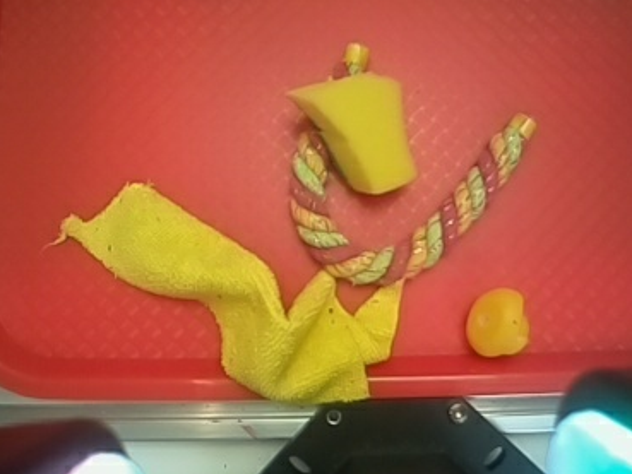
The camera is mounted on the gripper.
### Find the depth of pixel (29,173). (Unit: cm) Round it. Return JSON.
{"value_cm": 30}

### Give the pixel coordinates of the cloth. Return JSON.
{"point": [237, 300]}

### Compute the norm of the vector from the yellow sponge at (358,130) to pixel (588,310). (Unit: cm) Round it. Return JSON.
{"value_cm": 15}

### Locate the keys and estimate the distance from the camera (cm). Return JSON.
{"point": null, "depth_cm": null}

### What is the depth value of the tray at (71,60)? (Unit: cm) Round it. Return JSON.
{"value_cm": 30}

### Find the distance between pixel (360,65) and the camera. (Unit: cm) Round it. Return JSON.
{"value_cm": 28}

